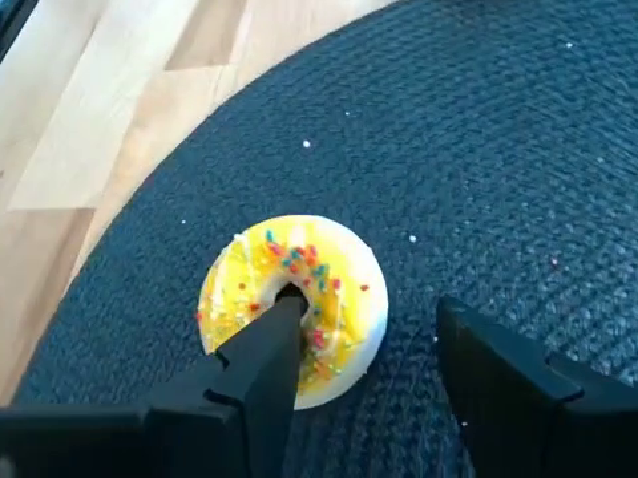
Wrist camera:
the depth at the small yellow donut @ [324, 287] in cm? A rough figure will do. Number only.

10

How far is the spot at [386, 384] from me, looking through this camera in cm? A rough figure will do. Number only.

11

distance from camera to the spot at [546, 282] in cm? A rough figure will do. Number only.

11

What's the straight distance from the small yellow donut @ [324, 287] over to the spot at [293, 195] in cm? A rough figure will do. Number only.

5

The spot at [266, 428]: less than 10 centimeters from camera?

Yes

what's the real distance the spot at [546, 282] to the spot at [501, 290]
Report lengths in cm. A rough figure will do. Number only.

1

